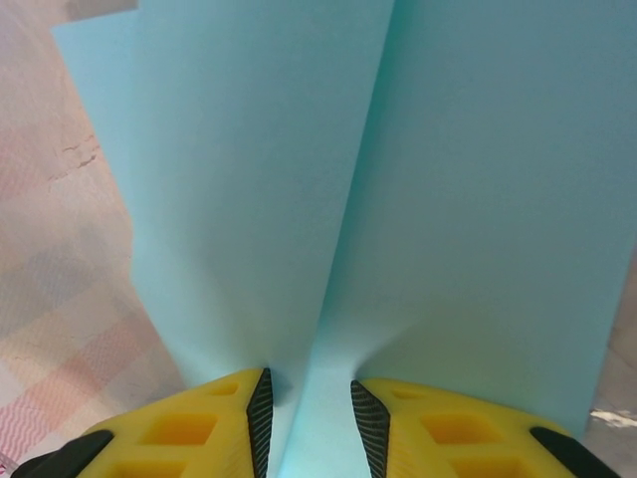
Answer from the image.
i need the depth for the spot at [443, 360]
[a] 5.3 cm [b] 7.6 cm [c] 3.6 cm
[b] 7.6 cm
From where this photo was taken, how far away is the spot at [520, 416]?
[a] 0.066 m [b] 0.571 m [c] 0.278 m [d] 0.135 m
[a] 0.066 m
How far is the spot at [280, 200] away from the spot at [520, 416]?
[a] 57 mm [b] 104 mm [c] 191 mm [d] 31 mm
[a] 57 mm
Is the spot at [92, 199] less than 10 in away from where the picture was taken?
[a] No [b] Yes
[b] Yes
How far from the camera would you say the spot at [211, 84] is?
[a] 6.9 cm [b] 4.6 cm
[a] 6.9 cm
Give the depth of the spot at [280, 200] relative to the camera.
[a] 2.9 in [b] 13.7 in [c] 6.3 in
[a] 2.9 in
